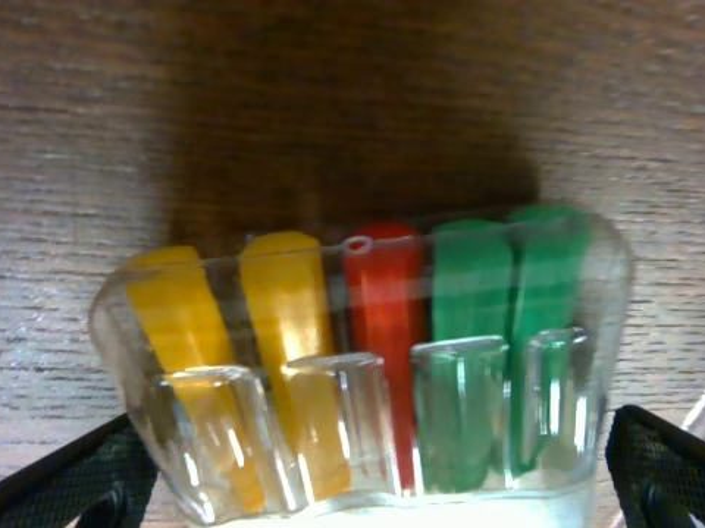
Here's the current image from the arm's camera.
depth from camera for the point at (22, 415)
9.9 cm
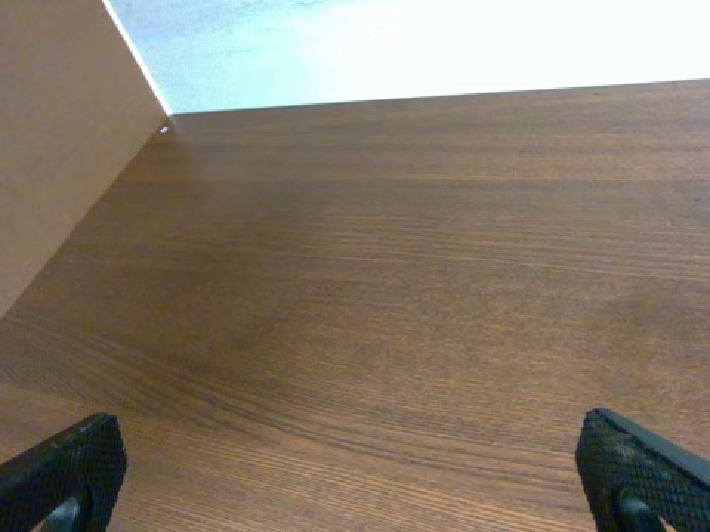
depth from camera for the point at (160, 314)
44.2 cm
